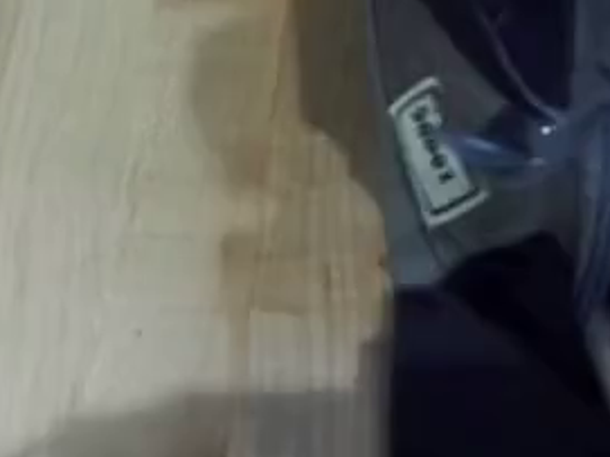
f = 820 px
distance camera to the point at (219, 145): 27.3 cm
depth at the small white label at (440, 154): 20.4 cm
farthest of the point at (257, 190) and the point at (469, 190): the point at (257, 190)
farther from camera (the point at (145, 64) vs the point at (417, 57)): the point at (145, 64)
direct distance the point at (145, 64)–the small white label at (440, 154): 12.4 cm
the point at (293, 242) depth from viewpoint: 26.2 cm
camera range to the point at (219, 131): 27.5 cm
